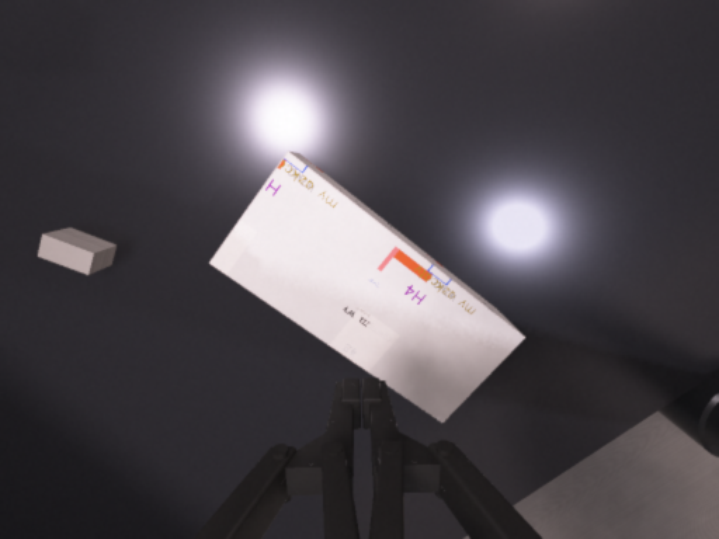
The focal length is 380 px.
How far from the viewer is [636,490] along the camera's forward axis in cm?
52.7

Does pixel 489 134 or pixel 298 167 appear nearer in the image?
pixel 298 167

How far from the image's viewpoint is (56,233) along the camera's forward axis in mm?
281

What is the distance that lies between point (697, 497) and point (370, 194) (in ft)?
1.869

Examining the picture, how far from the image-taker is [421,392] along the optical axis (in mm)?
282

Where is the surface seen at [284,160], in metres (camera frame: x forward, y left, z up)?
(0.235, 0.047, 0.067)

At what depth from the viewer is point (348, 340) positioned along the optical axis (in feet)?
0.883

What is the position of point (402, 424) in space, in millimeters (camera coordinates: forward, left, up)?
(358, -40, -146)

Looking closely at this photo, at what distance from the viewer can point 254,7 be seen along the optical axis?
0.861 ft

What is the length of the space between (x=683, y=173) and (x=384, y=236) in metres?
0.252

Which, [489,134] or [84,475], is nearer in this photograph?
[489,134]

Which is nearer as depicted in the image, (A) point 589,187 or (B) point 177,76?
(B) point 177,76

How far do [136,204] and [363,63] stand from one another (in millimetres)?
203

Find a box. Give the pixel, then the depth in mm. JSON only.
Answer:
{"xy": [364, 288], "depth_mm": 259}

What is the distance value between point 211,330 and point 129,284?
0.075 metres

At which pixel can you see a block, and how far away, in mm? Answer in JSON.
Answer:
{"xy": [76, 250], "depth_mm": 276}

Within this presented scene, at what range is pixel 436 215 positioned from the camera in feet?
1.000

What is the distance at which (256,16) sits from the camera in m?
0.264

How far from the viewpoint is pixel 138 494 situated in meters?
0.372
